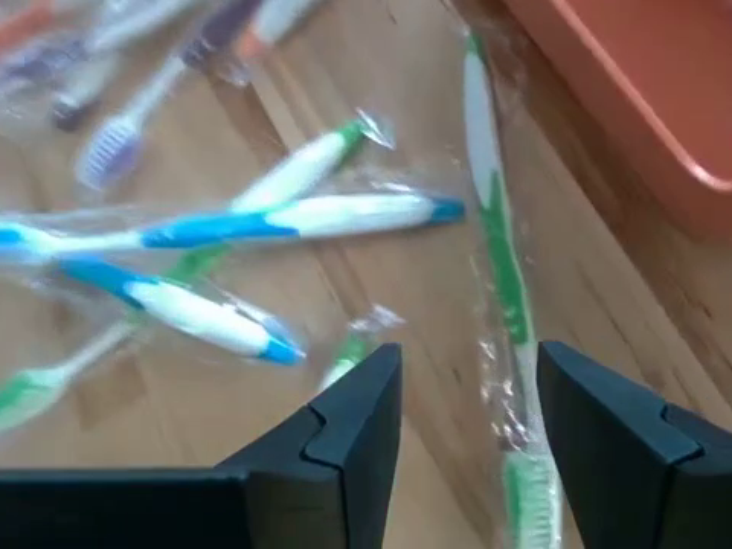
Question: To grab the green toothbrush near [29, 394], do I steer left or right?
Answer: I'm going with left.

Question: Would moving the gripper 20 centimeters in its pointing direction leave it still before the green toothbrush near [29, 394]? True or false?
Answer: false

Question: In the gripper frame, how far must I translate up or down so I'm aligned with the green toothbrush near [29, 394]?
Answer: Go 5.7 centimeters down.

